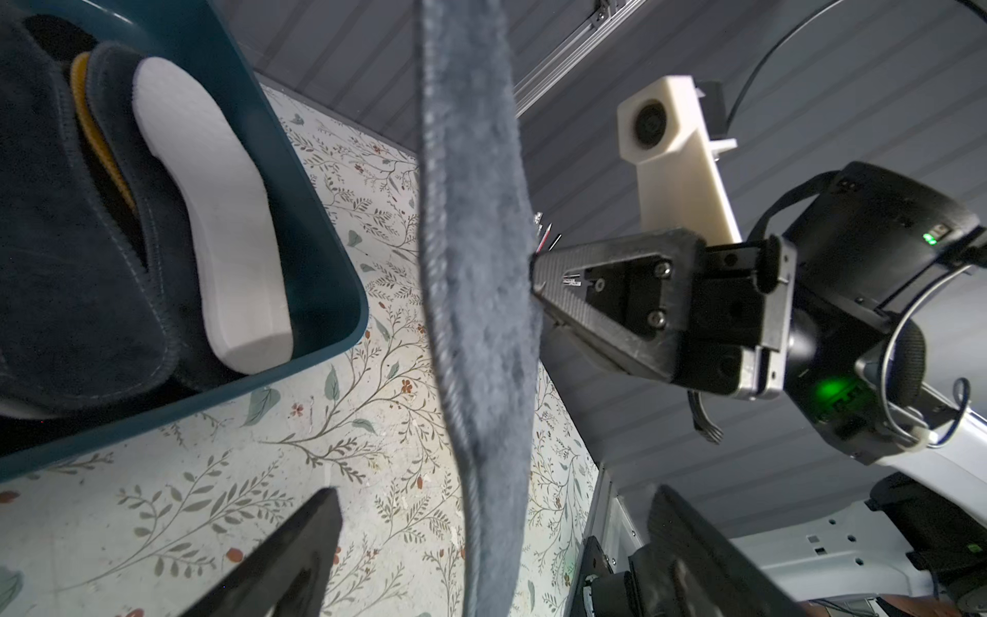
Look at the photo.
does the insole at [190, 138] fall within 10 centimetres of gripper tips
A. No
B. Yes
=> A. No
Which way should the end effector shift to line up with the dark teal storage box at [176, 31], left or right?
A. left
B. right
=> A. left
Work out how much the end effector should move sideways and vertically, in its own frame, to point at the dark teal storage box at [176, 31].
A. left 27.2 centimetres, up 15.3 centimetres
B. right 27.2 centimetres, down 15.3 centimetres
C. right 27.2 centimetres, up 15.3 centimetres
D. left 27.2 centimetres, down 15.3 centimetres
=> A. left 27.2 centimetres, up 15.3 centimetres
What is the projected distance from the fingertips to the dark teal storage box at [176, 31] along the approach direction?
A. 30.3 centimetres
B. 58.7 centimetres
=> A. 30.3 centimetres
